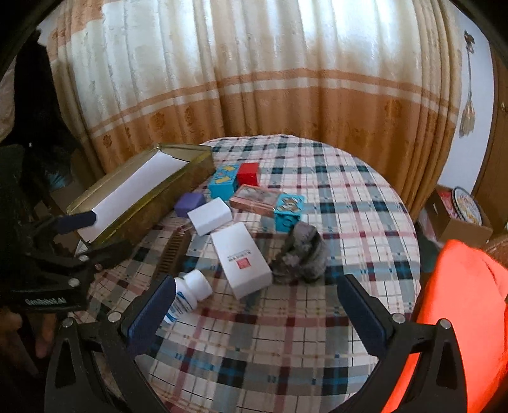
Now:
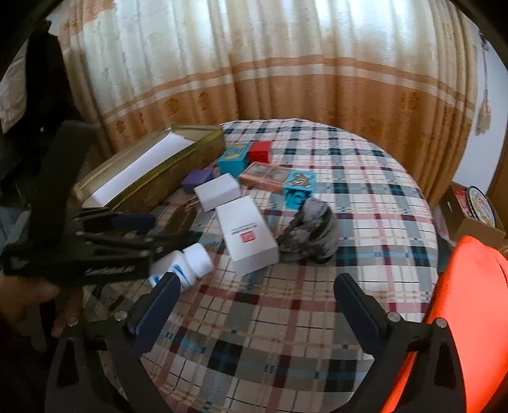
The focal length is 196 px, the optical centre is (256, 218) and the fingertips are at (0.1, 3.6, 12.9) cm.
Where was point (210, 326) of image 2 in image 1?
[215, 345]
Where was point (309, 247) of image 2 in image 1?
[300, 271]
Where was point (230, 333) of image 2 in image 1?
[234, 351]
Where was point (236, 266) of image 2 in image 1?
[233, 290]
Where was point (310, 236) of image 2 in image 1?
[300, 261]
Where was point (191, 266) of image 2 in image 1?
[192, 291]
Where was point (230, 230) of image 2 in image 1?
[226, 257]
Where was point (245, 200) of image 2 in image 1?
[239, 227]
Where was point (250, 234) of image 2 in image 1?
[245, 261]
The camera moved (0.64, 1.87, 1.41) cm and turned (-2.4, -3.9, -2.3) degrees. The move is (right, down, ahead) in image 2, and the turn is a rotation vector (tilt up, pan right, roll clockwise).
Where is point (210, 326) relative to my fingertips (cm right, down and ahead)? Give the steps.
In image 1: (215, 345)
Lens distortion: too large to triangulate
Depth by eye ≈ 13.5 cm
Right of the camera ≈ -3.7 cm
Down from the camera ≈ 8.5 cm
Offset = (right, down, depth) − fingertips = (-3.7, 8.5, 13.5) − (0.1, 3.6, 12.9) = (-3.8, 4.9, 0.6) cm
If I closed now, would that point be between the fingertips? no
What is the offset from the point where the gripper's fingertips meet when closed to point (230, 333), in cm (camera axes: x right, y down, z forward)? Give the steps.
In image 1: (234, 351)
Lens distortion: too large to triangulate
Depth by eye ≈ 12.8 cm
Right of the camera ≈ -1.9 cm
Down from the camera ≈ 8.6 cm
Offset = (right, down, depth) − fingertips = (-1.9, 8.6, 12.8) − (0.1, 3.6, 12.9) = (-2.0, 5.0, -0.1) cm
If I closed now, would that point be between the fingertips? no
